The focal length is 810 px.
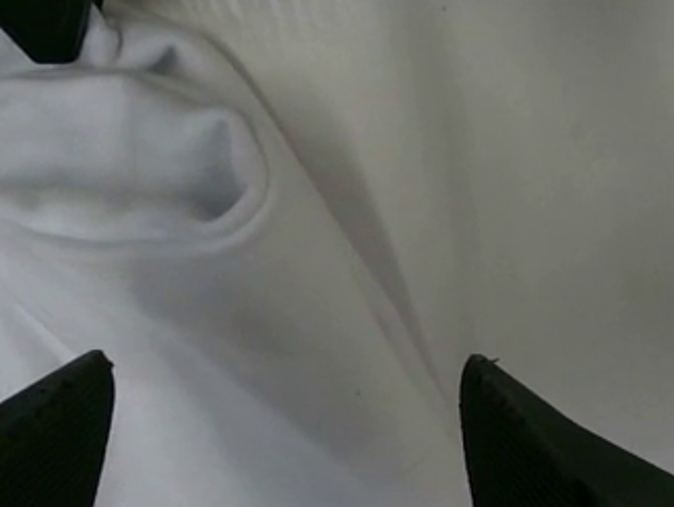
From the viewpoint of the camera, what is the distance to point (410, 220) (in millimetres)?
209

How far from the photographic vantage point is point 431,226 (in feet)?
0.686

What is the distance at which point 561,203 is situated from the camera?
0.664 feet

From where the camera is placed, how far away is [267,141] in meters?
0.194

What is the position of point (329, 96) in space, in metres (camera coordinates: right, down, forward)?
(-0.002, -0.039, 0.201)

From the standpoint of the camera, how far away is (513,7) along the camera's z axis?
188mm

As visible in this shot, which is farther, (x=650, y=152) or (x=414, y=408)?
(x=414, y=408)

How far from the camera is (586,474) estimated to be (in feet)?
0.292

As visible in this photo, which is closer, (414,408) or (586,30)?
(586,30)

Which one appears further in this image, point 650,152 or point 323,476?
point 323,476

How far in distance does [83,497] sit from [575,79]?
5.54 inches

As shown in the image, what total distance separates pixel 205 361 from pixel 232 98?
6.5 cm

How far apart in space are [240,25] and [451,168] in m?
0.062

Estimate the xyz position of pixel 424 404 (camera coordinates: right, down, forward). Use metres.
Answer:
(0.024, 0.042, 0.224)

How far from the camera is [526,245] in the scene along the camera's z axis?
0.207 metres

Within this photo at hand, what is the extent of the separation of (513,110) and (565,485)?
0.413 ft

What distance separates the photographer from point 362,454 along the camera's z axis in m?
0.221

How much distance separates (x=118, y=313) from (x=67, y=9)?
0.069m

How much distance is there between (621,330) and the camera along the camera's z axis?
21.2 centimetres

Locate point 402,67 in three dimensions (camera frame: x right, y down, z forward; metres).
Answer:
(0.016, -0.045, 0.196)

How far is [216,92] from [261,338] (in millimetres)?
61
